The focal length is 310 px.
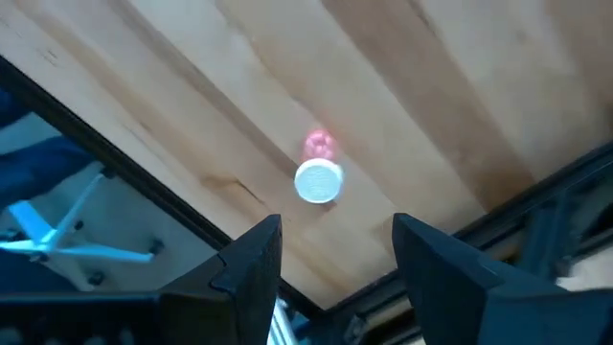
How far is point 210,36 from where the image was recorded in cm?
20.3

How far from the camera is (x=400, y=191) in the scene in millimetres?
257

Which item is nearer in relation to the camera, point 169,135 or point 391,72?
point 391,72

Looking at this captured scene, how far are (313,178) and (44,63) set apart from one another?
20.6 centimetres

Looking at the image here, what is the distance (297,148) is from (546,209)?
0.20 m

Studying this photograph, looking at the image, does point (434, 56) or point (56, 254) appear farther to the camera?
point (56, 254)

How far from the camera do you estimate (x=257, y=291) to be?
0.07 m

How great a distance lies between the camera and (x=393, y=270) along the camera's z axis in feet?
0.98

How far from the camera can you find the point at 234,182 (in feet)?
0.84

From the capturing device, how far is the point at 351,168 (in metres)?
0.25

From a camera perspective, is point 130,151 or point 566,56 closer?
point 566,56

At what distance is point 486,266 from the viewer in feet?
0.22

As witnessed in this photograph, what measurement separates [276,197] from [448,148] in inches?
5.63

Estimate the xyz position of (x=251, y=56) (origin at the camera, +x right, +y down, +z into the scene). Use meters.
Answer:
(-0.041, -0.079, 0.209)

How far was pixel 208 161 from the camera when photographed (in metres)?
0.25

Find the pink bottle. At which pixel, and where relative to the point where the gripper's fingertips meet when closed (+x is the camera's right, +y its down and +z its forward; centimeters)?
(318, 178), offset (-0.7, -1.5, 7.3)

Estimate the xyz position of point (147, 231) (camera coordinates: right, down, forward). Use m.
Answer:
(-0.728, 0.259, 1.360)

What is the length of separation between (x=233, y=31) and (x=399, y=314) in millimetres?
282
